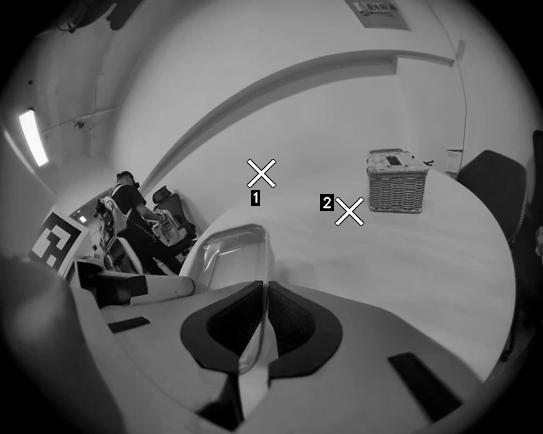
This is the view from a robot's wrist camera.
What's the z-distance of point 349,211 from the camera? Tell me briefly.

Maybe 29.8 centimetres.

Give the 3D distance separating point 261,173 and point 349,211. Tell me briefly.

Looks like 102.0 centimetres.

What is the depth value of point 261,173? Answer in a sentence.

It's roughly 118.7 centimetres from the lens.

